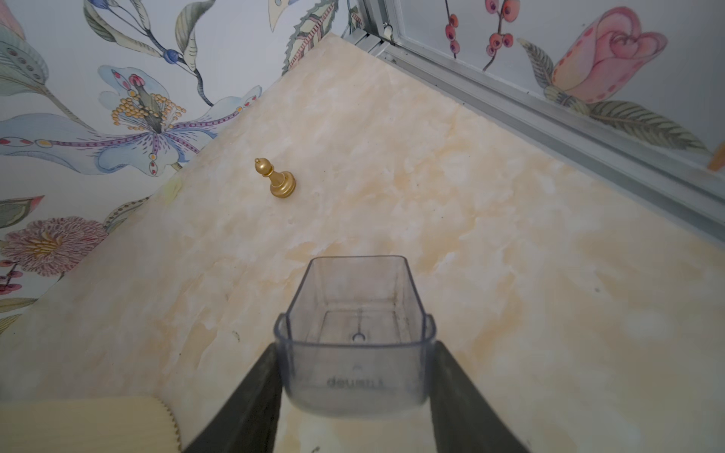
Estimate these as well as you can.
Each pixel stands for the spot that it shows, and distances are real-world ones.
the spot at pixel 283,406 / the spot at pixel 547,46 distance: 0.335 m
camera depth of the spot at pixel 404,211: 0.195 m
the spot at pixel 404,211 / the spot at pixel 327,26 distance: 0.276 m
